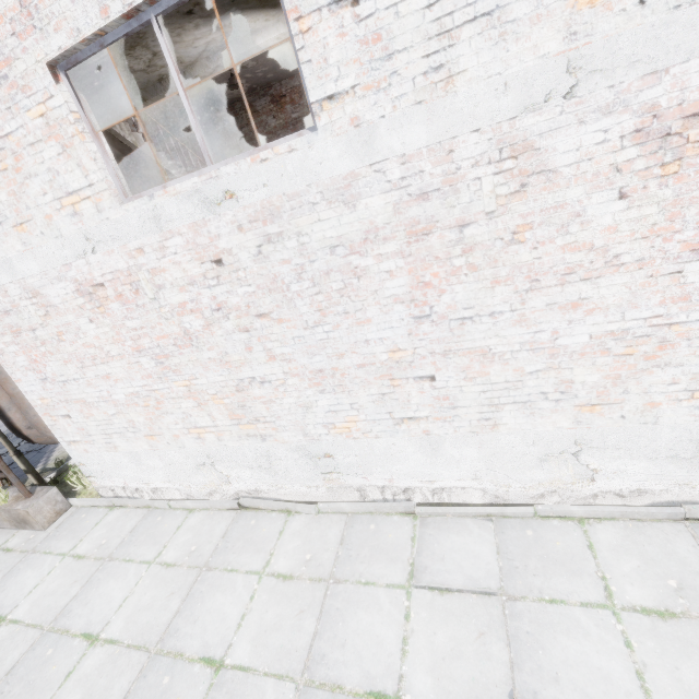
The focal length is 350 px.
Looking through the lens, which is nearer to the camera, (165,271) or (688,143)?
(688,143)

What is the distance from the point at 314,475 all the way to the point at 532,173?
4686mm

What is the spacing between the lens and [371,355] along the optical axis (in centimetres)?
416

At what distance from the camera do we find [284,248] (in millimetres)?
3818

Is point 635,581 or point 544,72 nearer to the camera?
point 544,72

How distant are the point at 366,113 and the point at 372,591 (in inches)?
199

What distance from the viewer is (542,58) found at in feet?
8.63

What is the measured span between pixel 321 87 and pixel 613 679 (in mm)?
5650

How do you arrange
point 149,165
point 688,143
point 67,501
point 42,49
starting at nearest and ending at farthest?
point 688,143
point 42,49
point 149,165
point 67,501

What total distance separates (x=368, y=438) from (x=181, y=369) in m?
2.84

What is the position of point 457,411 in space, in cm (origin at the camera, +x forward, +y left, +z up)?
(421, -130, -74)

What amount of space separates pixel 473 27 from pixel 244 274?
304 cm

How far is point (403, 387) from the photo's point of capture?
4.25m

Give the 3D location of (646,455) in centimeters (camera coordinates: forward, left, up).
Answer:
(388, -329, -118)

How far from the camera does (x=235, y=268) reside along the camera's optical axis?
160 inches

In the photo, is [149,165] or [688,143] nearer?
[688,143]

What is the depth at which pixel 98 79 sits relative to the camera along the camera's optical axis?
435 cm

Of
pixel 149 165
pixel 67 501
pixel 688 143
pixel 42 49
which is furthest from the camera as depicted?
pixel 67 501

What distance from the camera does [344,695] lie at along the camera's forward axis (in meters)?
3.34

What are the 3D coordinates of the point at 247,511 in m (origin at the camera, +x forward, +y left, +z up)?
(5.83, 1.70, -2.71)

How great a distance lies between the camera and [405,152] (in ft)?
10.3

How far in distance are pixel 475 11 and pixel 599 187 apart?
1656 mm

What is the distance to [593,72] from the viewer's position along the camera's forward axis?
2.60 meters
